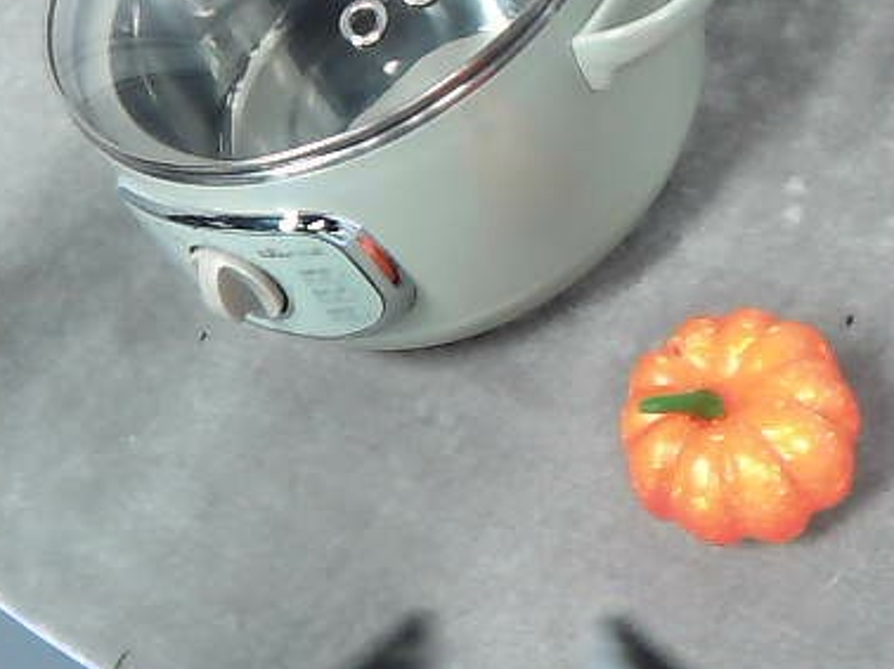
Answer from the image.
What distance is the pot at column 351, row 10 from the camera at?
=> About 0.509 meters.
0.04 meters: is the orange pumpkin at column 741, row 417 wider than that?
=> yes
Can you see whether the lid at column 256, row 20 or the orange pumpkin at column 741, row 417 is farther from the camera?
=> The lid is deeper.
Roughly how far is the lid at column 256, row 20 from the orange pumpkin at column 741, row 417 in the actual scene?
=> It comes to 0.310 meters.
